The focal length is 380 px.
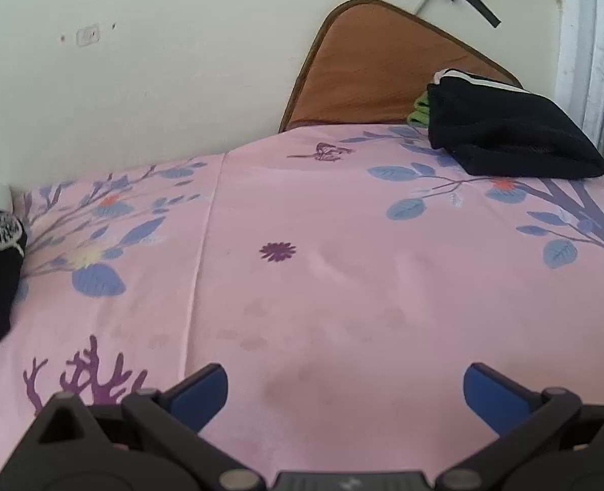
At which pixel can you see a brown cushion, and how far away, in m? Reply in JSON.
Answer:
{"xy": [385, 68], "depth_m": 0.479}

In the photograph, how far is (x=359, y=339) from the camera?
0.192 meters

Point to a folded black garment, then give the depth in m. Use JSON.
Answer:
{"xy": [513, 141], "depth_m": 0.338}

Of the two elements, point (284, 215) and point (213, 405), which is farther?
point (284, 215)

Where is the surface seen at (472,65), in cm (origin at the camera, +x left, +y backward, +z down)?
(-25.2, -49.3, -28.5)

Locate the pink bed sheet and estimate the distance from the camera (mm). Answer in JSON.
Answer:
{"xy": [340, 276], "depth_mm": 238}

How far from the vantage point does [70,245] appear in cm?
32.9

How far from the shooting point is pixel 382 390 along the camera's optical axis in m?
0.164

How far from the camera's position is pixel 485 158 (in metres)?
0.330

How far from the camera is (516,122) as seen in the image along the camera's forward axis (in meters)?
0.340

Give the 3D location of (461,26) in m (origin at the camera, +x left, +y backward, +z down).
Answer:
(-0.230, -0.470, -0.344)

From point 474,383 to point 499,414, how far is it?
18 millimetres

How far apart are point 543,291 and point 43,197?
0.610 metres

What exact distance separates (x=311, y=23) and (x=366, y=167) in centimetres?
24.1

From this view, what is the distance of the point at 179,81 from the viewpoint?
45.6 cm

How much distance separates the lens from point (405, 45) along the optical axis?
465 mm

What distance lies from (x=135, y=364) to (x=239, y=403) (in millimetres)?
69

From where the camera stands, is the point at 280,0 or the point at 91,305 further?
the point at 280,0

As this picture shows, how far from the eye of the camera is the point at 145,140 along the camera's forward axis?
19.17 inches

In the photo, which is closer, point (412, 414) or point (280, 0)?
point (412, 414)
